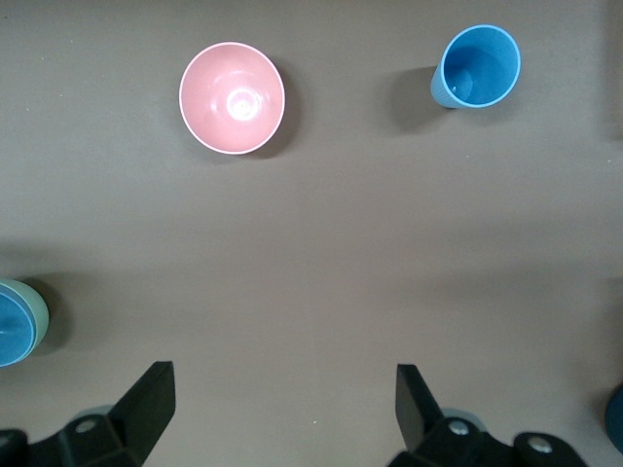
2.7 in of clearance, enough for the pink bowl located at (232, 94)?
no
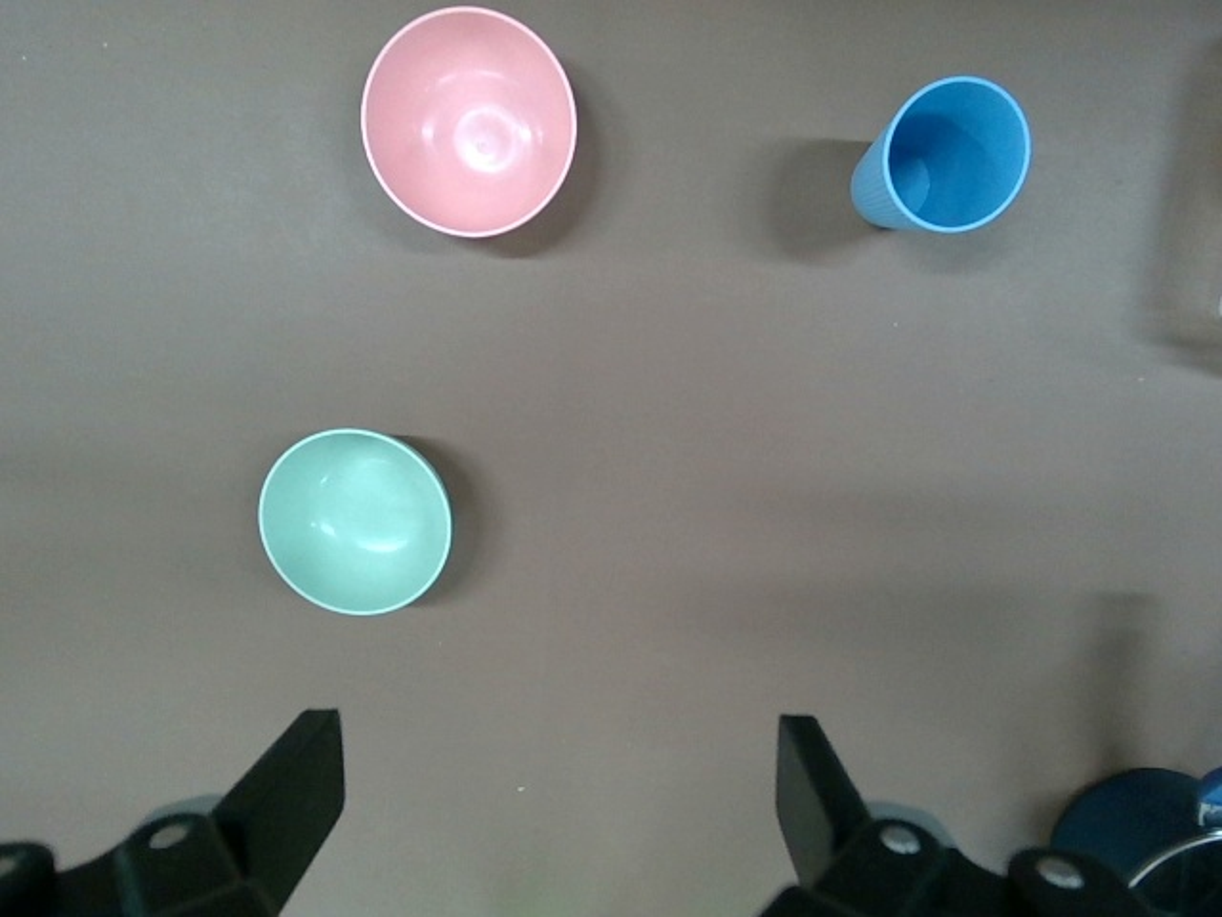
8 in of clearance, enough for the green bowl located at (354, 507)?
yes
